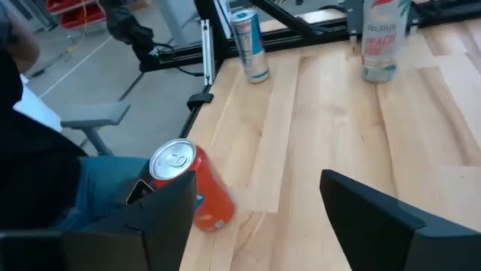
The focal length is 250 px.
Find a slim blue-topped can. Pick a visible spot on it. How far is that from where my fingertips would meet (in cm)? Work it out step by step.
Where the fingertips would meet: pixel (261, 178), depth ≈ 10.9 cm
Slim blue-topped can: pixel (244, 19), depth ≈ 43.4 cm
Ahead = object depth - fingertip depth = 43.4 - 10.9 = 32.5 cm
Right of the fingertips ≈ 0.1 cm
Down from the fingertips ≈ -22.7 cm
Distance = sqrt(ahead^2 + right^2 + down^2) = sqrt(32.5^2 + 0.1^2 + (-22.7)^2) = 39.6 cm
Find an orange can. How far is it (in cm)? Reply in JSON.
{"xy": [179, 157], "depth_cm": 25.7}
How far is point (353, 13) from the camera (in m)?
0.550
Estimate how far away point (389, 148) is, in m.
0.325
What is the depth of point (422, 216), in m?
0.064
